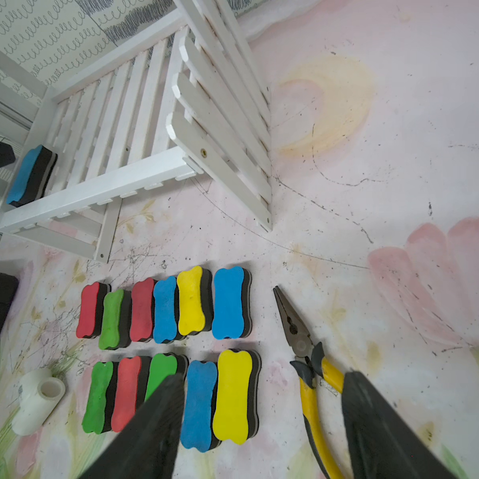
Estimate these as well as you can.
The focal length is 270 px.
lateral move to align with the blue eraser located at (198, 438) (millimetres): left by 59
closer to fingertips, the green eraser located at (116, 320) vs the pliers located at (310, 363): pliers
TCP to the blue eraser located at (198, 438) along tool axis (millimetres): 83
